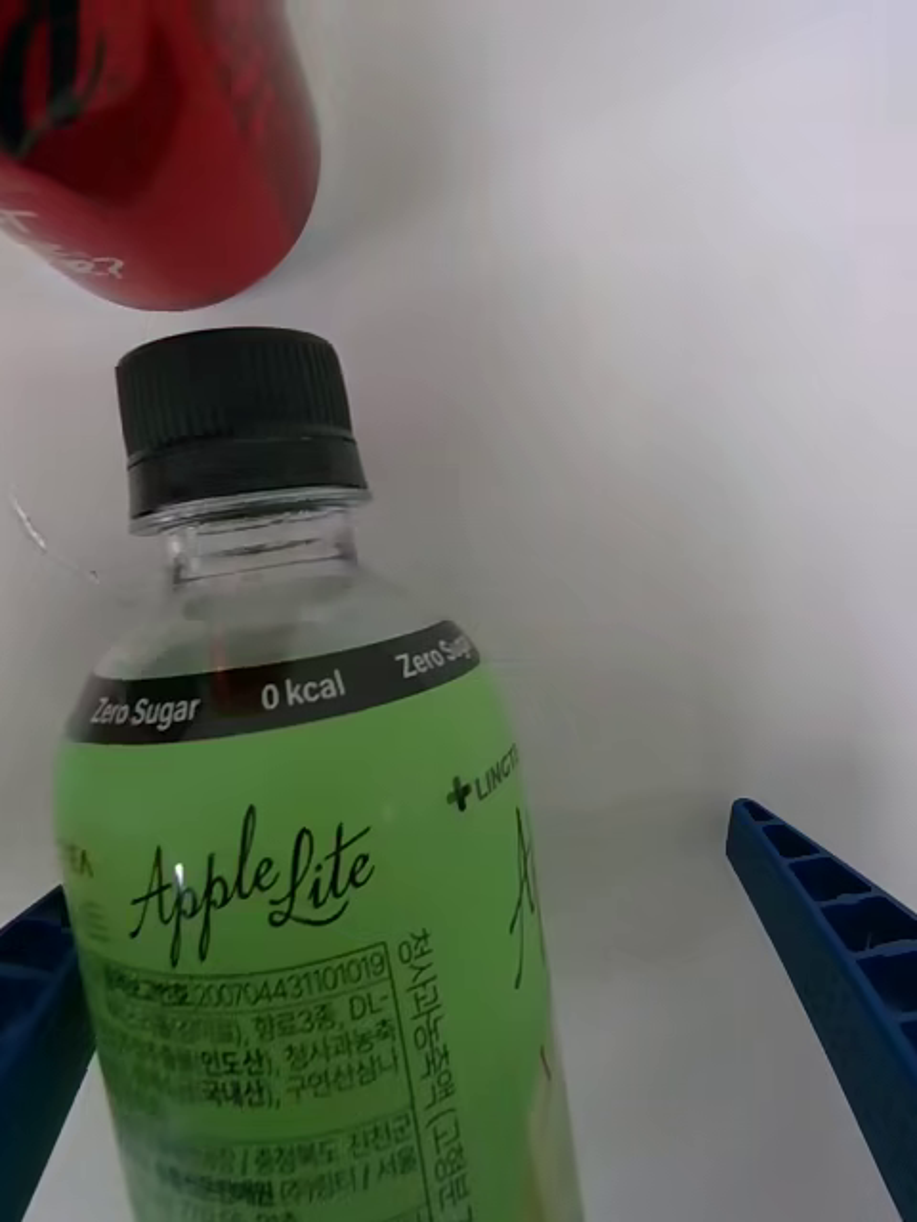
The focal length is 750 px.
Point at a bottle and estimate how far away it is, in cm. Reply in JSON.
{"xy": [300, 884], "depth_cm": 7.8}
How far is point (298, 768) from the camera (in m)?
0.079
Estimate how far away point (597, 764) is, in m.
0.143
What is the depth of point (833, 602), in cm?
14.1
